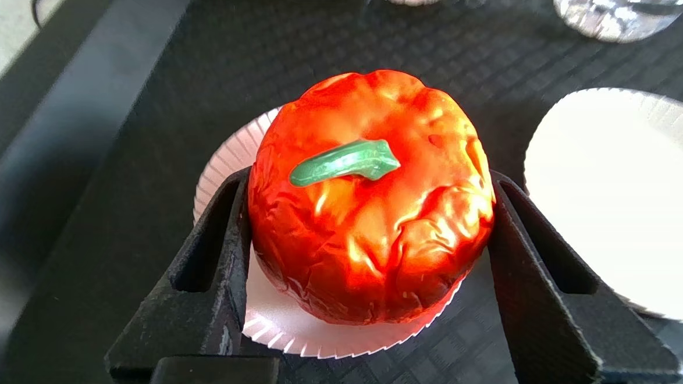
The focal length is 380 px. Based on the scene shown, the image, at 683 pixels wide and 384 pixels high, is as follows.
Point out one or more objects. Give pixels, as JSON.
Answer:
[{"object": "small white paper plate", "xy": [288, 324]}, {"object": "dark tray", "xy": [138, 126]}]

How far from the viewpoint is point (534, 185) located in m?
0.16

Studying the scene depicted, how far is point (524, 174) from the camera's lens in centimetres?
16.4

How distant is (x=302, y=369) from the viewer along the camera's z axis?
13.2cm

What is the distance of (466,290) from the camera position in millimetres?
144

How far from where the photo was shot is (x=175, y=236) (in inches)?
6.38

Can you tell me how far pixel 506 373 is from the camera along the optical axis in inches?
5.16

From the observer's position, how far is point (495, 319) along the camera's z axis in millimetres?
139
